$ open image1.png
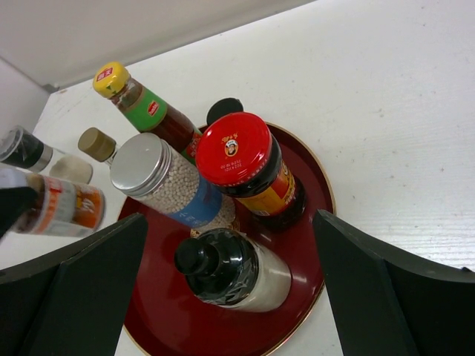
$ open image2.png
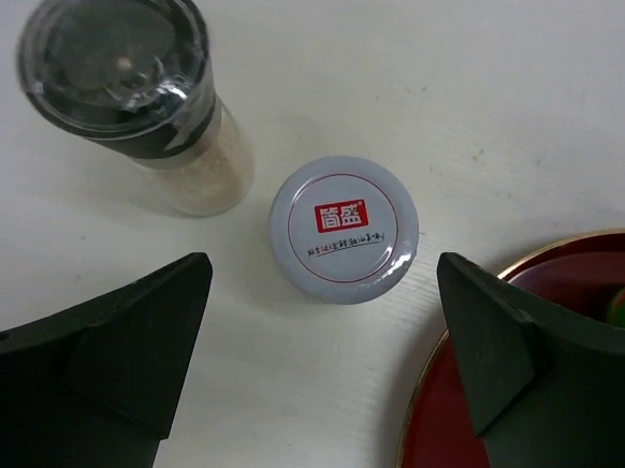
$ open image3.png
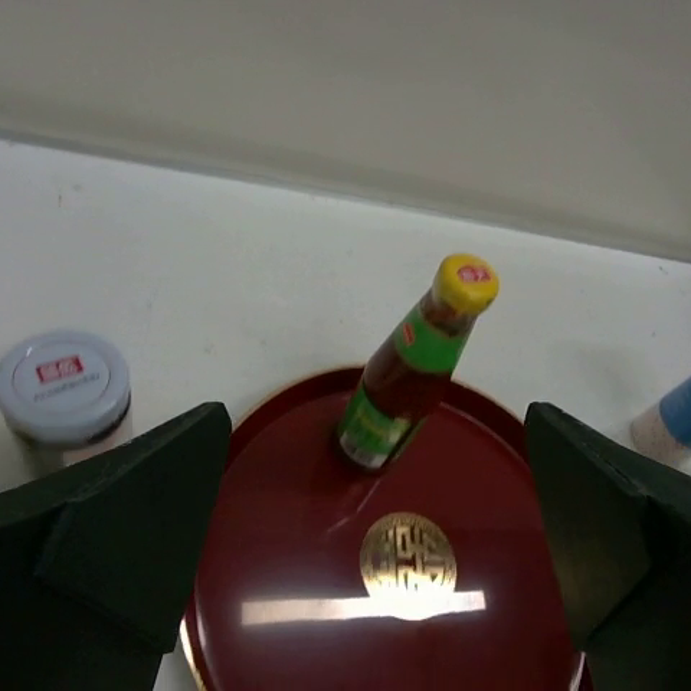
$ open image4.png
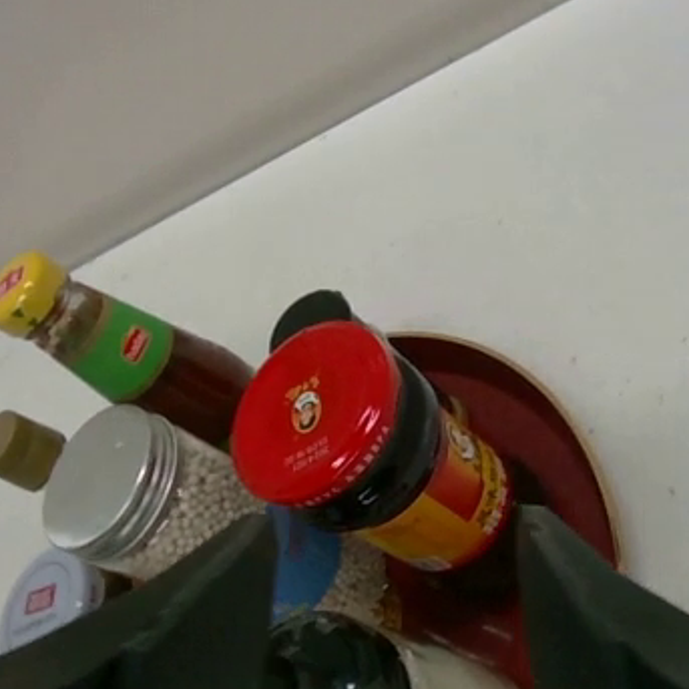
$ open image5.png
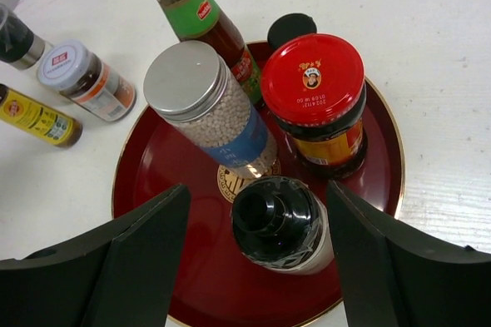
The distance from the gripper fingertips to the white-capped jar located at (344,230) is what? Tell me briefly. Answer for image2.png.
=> The white-capped jar located at (344,230) is 23 millimeters away.
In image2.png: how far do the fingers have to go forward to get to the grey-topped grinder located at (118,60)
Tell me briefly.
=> 43 millimeters ahead.
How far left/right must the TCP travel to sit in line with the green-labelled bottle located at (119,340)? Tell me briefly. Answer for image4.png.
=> Something like 115 millimeters to the left.
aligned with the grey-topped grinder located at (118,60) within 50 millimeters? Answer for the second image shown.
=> no
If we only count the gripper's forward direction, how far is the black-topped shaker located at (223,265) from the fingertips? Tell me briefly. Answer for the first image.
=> 8 millimeters or so.
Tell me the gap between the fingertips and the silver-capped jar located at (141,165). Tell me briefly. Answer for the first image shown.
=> Around 129 millimeters to the silver-capped jar located at (141,165).
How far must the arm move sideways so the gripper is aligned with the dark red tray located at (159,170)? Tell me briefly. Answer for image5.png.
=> About 119 millimeters to the left, I think.
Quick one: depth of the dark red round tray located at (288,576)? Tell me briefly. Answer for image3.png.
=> Maybe 355 millimeters.
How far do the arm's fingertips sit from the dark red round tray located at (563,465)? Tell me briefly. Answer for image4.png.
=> The fingertips are 215 millimeters from the dark red round tray located at (563,465).
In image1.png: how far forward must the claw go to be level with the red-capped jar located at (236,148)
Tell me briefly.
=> Approximately 85 millimeters.
